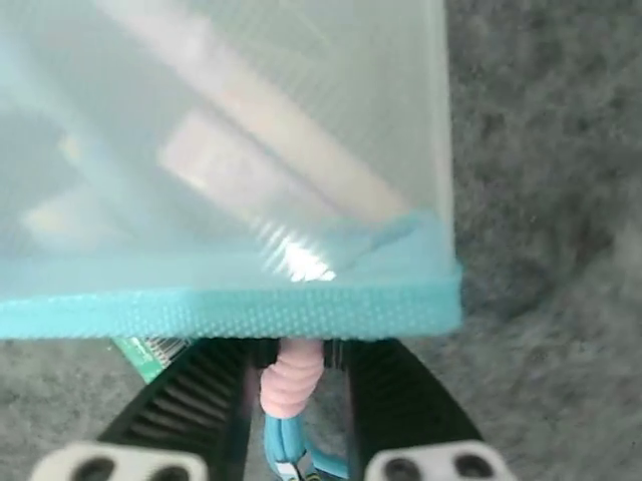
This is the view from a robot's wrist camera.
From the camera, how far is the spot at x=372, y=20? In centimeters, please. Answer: 11 cm.
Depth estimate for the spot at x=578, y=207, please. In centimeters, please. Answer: 12 cm.
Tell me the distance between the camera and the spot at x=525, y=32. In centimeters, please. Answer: 11 cm.
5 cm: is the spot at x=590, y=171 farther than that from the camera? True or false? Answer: True.
